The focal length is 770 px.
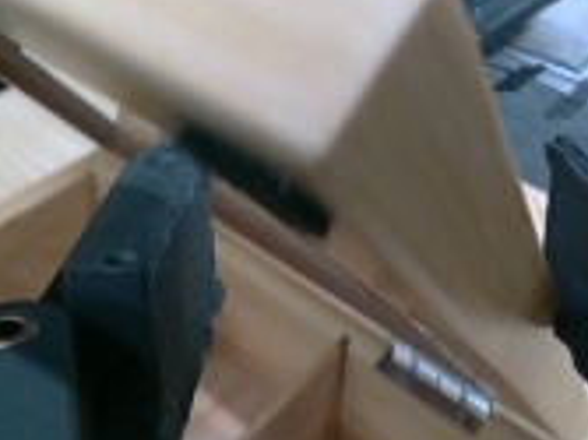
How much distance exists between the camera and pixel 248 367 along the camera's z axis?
32.1 cm

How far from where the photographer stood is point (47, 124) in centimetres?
48.4

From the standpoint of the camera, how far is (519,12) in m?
1.814

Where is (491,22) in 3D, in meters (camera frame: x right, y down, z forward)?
(0.462, -0.462, 1.740)

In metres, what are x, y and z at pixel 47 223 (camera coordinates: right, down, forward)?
(-0.101, 0.001, 0.320)

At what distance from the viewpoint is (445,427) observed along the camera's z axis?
0.250 metres

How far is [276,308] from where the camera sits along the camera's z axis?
27.7cm

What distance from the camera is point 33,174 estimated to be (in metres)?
0.448

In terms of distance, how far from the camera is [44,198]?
0.313m

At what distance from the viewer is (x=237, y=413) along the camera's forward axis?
31.8 cm

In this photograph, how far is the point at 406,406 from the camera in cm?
25.9
